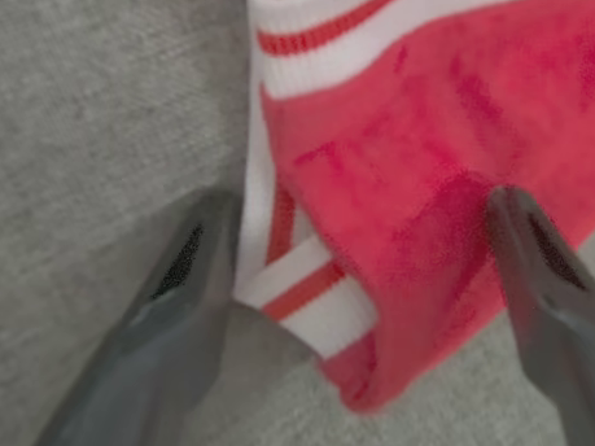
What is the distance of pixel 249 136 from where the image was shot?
94mm

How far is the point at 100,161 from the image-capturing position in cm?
9.1

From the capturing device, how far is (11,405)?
94 mm

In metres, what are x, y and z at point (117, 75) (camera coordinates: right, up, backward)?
(-0.025, 0.020, -0.090)

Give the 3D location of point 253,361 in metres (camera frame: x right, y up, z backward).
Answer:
(-0.007, -0.021, -0.107)

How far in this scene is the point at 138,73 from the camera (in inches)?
3.57

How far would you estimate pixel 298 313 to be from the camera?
100 millimetres

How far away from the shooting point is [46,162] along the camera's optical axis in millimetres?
89

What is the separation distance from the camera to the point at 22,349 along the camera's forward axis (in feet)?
0.30

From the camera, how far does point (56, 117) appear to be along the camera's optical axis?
0.291ft

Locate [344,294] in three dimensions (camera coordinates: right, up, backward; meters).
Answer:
(0.007, -0.011, -0.099)

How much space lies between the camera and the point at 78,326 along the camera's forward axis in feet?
0.31
